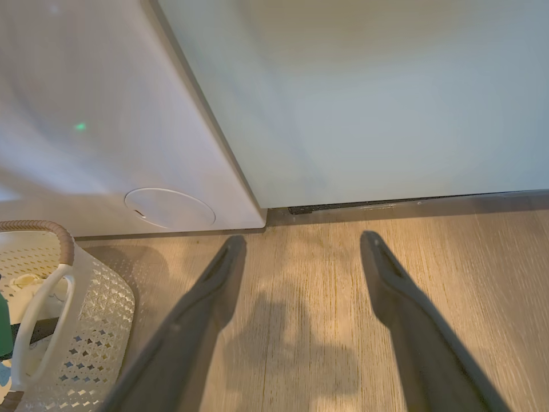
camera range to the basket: 348 mm
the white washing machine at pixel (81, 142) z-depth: 272 mm
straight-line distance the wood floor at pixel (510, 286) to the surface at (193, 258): 433 mm
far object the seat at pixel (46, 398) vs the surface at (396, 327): not found
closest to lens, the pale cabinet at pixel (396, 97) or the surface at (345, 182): the pale cabinet at pixel (396, 97)
